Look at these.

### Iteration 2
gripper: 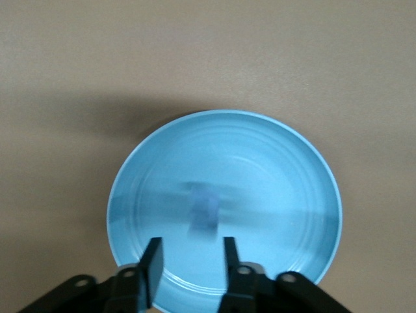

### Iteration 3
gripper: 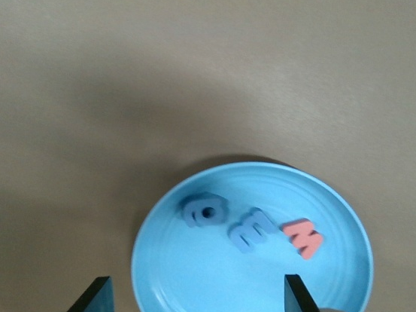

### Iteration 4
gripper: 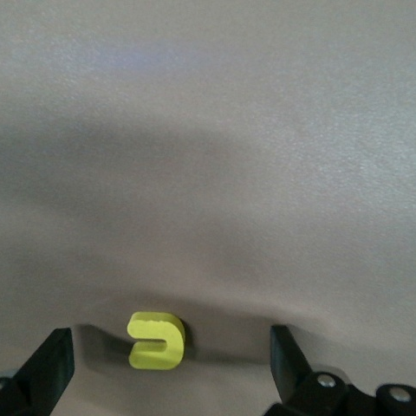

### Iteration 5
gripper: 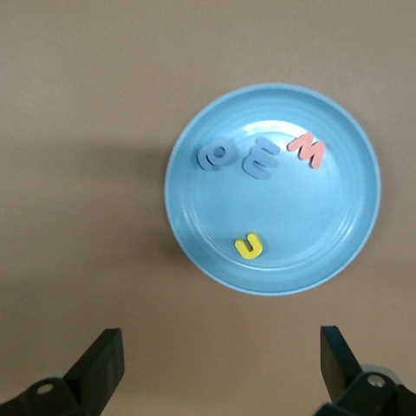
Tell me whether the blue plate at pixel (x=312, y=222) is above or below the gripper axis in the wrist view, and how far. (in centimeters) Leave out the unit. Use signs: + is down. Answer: -3
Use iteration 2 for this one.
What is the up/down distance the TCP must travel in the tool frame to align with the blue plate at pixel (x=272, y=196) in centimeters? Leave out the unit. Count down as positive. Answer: -2
